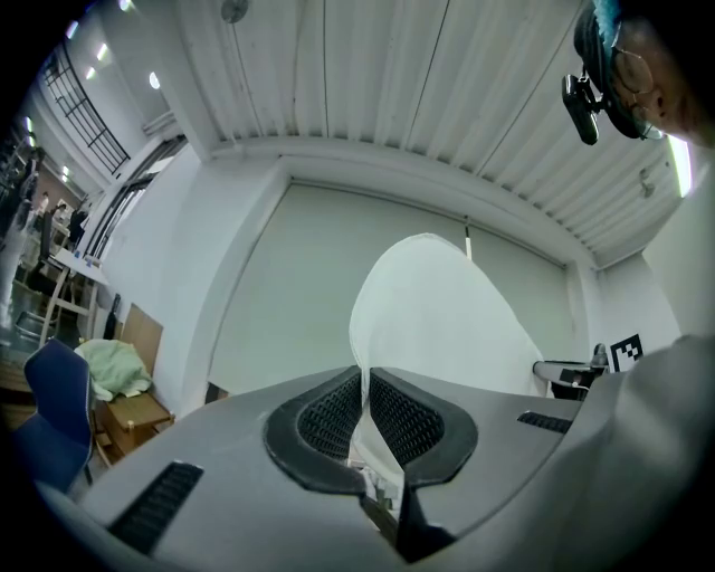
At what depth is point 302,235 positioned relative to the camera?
4.014 ft

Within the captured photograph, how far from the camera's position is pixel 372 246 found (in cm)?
123.5

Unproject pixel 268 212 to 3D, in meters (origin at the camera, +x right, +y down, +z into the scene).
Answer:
(-0.777, -0.603, 1.252)

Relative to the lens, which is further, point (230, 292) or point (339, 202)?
point (339, 202)

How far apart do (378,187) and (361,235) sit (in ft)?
1.753

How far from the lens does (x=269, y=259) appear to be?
1.136 m

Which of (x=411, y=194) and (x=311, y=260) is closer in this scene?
(x=311, y=260)

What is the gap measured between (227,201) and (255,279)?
2.314ft

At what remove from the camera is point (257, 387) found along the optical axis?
84.8 cm

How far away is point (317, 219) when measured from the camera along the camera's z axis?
4.207ft

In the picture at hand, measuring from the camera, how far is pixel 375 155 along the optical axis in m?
1.199

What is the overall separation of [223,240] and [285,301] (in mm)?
603

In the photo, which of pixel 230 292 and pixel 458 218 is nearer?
pixel 230 292

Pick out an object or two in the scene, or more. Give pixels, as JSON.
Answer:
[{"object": "white fabric", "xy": [430, 307]}]

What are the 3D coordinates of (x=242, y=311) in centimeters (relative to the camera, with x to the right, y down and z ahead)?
(-79.7, 17.9, 99.6)

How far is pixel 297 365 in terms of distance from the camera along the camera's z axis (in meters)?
0.922

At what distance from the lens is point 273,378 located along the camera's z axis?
88.1cm

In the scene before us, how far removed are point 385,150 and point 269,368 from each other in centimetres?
188.2
